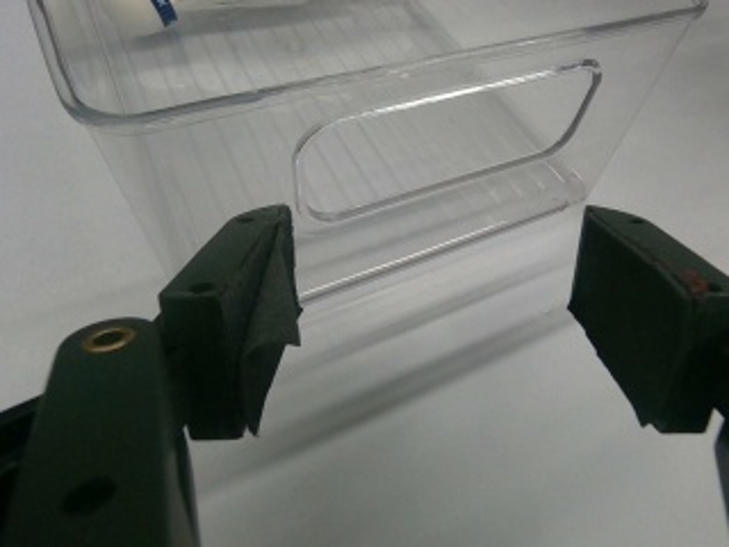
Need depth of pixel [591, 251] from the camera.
about 101mm
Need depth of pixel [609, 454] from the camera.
about 138mm
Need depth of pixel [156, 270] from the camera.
about 165mm
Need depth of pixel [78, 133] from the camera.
about 198mm
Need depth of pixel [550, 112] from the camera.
about 222mm
